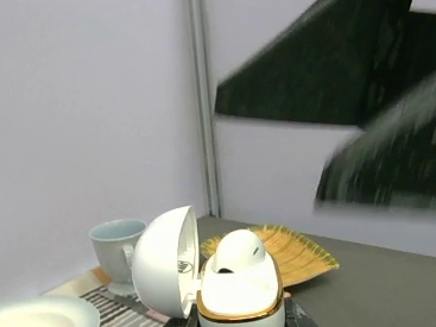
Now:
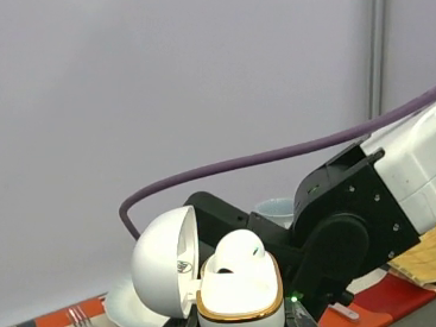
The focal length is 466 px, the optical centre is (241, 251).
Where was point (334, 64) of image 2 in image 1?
[159, 78]
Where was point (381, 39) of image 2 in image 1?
[204, 53]
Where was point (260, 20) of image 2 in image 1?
[72, 31]
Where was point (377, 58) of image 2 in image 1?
[202, 72]
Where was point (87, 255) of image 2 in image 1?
out of view
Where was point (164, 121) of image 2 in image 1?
out of view
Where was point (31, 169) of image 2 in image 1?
out of view
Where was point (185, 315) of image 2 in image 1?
on the gripper
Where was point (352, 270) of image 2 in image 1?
moved
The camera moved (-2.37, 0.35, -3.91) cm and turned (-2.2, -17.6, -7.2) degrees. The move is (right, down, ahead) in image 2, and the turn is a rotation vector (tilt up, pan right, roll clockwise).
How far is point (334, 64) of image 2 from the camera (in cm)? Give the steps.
In image 1: (159, 78)
Lens distortion: small
Corrected for the turn = (159, 78) rotated by (2.2, 17.6, 7.2) degrees = (327, 57)
Shift in x = 327 − 334 = -7 px, too small to triangulate
Depth ≈ 90.5 cm
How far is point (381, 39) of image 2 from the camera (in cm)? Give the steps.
In image 1: (204, 53)
Lens distortion: small
Corrected for the turn = (204, 53) rotated by (2.2, 17.6, 7.2) degrees = (377, 31)
Shift in y = 31 − 39 = -8 px, too small to triangulate
Depth ≈ 92.8 cm
